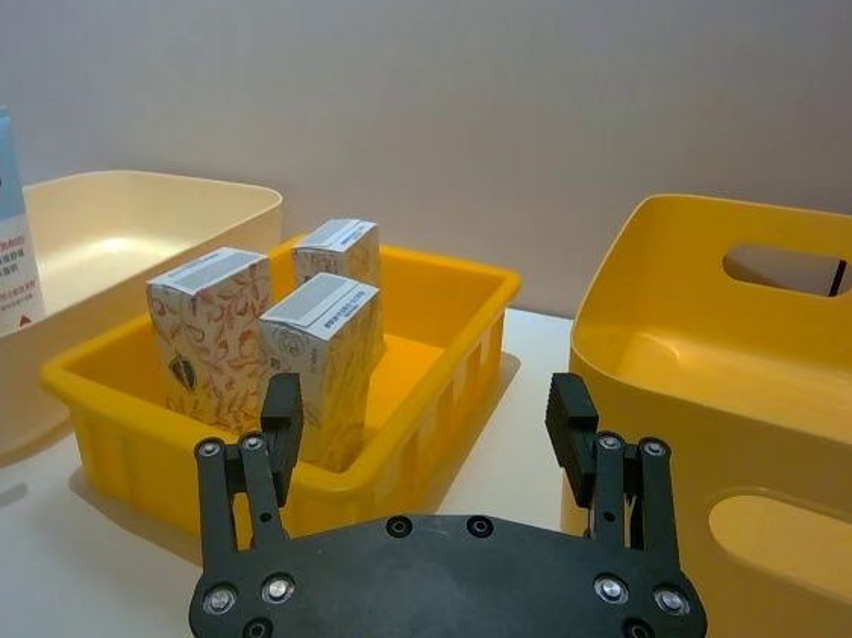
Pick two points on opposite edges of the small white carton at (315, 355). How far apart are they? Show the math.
Real size ~ 8.8 cm
Edges: (301, 451), (327, 275)
Size in pixels = sqrt((327 - 301)**2 + (451 - 275)**2) = 178 px
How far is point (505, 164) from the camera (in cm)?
48.6
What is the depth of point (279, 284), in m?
0.44
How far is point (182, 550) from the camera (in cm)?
27.8
